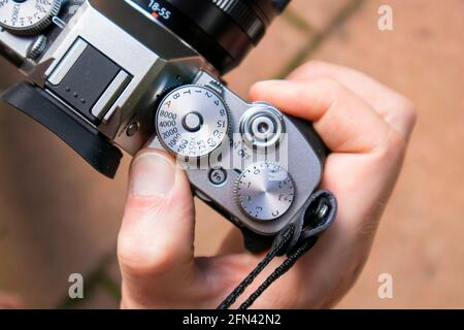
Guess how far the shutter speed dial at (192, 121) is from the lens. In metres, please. Approximately 0.24 metres
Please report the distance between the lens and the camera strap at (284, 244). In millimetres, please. Approximately 237 millimetres
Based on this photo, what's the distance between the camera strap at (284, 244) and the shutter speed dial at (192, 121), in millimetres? Approximately 40 millimetres
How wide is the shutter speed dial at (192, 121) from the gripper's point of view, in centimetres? Approximately 2 centimetres
